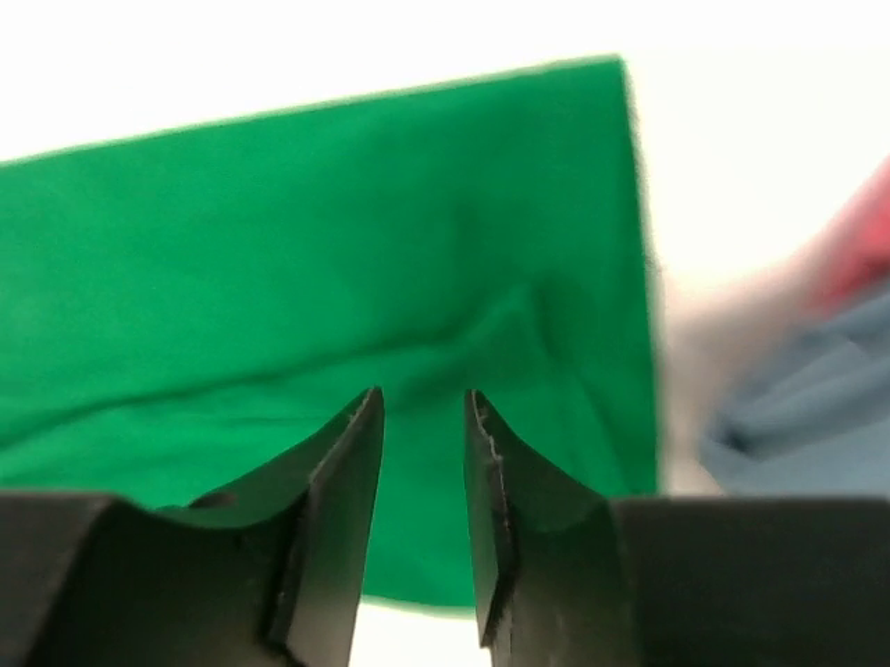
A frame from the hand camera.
how much do we shift the wrist sideways to center the fingers on the blue-grey cloth at (804, 427)
1) right: 3.2 in
2) left: 3.2 in
Answer:
1
does the tool need to go right to center on the green cloth at (212, 284)
1) Yes
2) No
Answer:
2
Would the gripper still be short of the green cloth at (212, 284) after advancing 0.94 in in the direction it points?
1) Yes
2) No
Answer:
1
